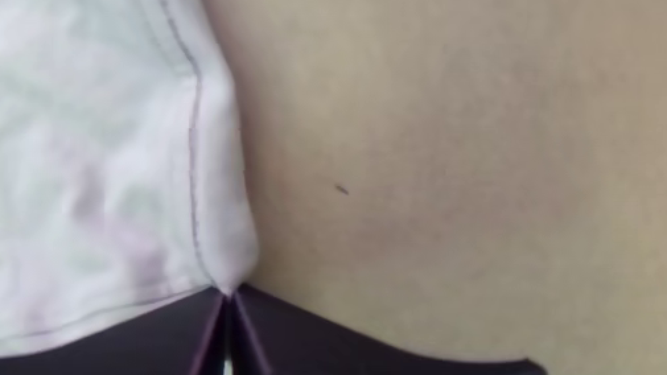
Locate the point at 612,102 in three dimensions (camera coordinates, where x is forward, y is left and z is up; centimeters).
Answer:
(12.0, -8.8, 2.5)

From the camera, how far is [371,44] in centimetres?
11.6

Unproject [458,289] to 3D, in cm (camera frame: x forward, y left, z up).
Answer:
(12.5, -3.7, -2.9)

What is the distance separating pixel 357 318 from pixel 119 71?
95 millimetres

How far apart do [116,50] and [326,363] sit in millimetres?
97

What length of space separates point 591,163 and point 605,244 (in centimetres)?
2.6

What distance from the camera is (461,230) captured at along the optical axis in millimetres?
123

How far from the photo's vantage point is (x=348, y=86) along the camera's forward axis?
118 mm

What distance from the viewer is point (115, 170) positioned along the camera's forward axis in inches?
4.37

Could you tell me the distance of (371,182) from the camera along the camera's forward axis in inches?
4.76

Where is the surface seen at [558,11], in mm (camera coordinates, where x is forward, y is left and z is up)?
(116, -70, 50)

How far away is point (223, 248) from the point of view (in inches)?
4.16

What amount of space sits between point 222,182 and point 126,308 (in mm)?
46

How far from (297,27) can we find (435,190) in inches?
2.24

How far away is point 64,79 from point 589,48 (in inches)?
6.13

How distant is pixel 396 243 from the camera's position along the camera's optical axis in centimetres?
12.3

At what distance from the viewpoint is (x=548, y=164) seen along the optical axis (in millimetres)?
122

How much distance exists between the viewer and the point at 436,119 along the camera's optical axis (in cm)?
11.9
